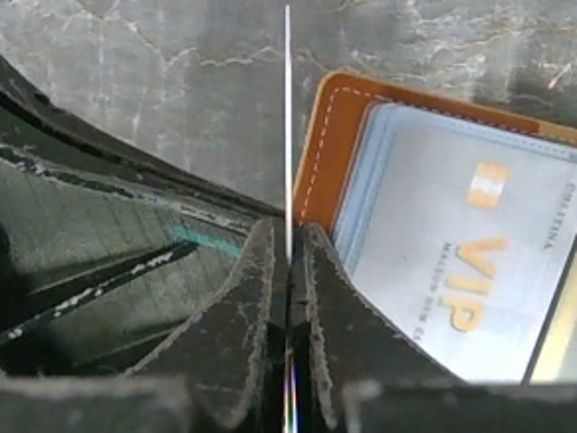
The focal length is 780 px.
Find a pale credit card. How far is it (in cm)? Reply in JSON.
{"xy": [464, 249], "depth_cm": 19.8}
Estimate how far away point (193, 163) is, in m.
0.286
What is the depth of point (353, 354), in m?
0.086
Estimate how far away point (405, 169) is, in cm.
19.6
